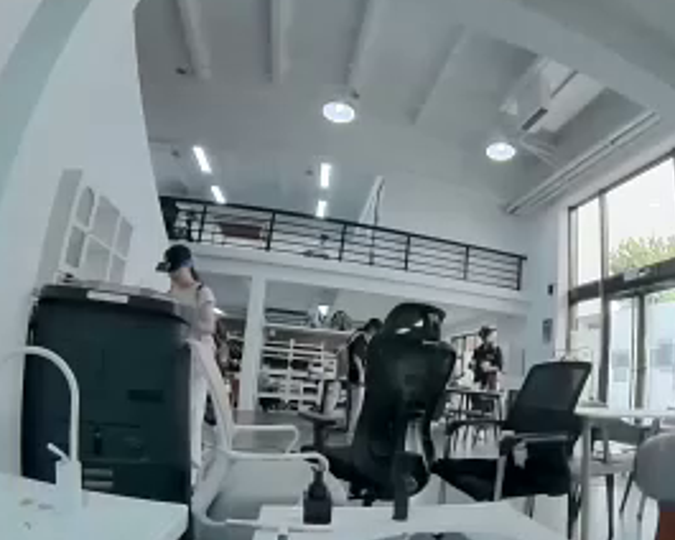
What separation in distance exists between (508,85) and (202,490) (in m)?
6.019

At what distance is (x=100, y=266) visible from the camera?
2.824m

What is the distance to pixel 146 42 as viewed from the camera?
547.1 cm

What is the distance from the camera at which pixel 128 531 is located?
0.620m

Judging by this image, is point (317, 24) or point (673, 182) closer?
point (673, 182)

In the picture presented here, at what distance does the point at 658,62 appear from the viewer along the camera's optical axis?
136.7 centimetres

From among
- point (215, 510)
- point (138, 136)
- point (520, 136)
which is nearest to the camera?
point (215, 510)

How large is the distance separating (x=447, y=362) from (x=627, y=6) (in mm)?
1920

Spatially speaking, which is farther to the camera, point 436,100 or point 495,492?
point 436,100

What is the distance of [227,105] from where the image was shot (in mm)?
6367

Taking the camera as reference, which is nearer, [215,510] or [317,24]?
[215,510]

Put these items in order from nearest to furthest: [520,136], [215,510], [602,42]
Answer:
[215,510] → [602,42] → [520,136]

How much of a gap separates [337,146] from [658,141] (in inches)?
190.23

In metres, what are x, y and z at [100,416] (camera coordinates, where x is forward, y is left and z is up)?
(1.124, 0.777, -0.434)

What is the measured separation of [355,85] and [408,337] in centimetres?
543.0

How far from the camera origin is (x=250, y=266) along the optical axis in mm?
6459

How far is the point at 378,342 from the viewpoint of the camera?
147.7cm

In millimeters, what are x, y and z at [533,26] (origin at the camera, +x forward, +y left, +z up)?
(1391, -766, 1073)

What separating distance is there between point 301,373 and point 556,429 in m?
5.306

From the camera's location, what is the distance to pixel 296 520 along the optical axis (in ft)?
2.587

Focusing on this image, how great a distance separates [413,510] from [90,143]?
3.183 m

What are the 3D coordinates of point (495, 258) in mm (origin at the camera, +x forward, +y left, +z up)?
(6631, -2854, 271)

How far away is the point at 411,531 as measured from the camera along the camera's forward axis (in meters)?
0.740
